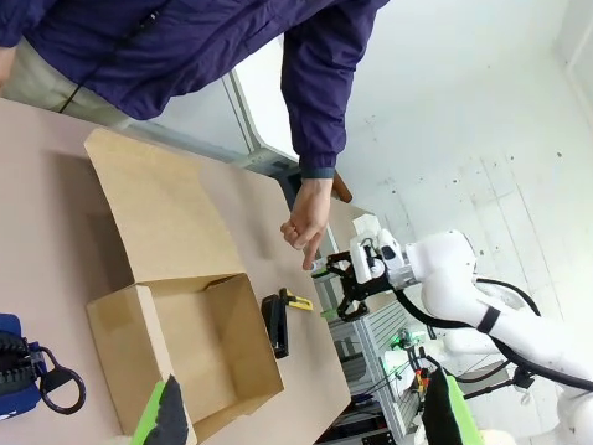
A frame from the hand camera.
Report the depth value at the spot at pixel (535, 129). approximately 3.01 m
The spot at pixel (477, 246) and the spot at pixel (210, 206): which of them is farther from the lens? the spot at pixel (477, 246)
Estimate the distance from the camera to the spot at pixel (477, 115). approximately 3.18 m
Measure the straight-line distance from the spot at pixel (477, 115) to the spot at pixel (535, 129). approximately 0.47 m
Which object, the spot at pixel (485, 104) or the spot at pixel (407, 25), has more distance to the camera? the spot at pixel (485, 104)
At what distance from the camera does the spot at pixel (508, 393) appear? approximately 3.03 m
